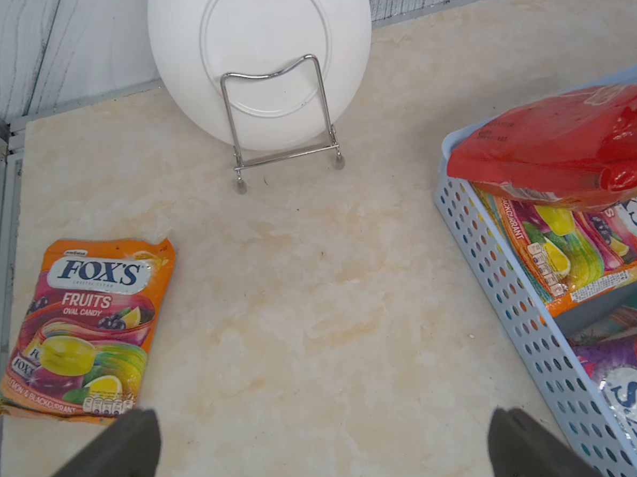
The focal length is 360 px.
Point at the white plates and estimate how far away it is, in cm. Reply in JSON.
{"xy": [259, 14], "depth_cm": 29.3}
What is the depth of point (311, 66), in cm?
32.2
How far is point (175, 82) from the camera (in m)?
0.320
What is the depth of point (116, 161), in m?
0.425
